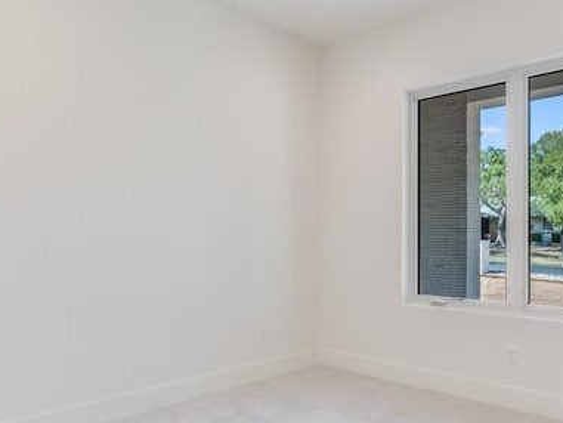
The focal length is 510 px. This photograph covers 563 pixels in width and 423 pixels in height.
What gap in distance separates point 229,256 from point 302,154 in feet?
3.88

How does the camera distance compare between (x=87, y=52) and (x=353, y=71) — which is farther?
(x=353, y=71)

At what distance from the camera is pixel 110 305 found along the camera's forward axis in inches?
128

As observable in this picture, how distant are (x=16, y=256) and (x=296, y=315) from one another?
2.27 metres

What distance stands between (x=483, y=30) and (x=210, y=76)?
1979mm

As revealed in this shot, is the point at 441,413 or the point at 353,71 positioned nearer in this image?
the point at 441,413

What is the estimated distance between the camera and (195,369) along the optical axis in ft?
12.0

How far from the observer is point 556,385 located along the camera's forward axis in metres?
3.12

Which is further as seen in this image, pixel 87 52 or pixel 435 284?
pixel 435 284

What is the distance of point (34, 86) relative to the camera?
3.01 metres

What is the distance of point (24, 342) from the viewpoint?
290cm

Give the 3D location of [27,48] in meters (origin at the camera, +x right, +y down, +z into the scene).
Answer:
(-1.41, -0.90, 2.99)

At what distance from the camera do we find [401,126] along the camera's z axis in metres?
4.07

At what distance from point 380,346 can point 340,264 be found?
790mm

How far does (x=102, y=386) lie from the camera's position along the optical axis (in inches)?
126

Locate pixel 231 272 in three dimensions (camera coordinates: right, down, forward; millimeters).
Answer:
(-376, 472, 3922)

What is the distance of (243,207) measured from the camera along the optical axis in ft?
13.2

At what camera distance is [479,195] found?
3.73 m

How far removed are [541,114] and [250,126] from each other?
2126 mm

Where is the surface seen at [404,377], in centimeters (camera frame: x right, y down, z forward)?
(96, 130, 389)

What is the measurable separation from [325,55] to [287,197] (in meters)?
1.37
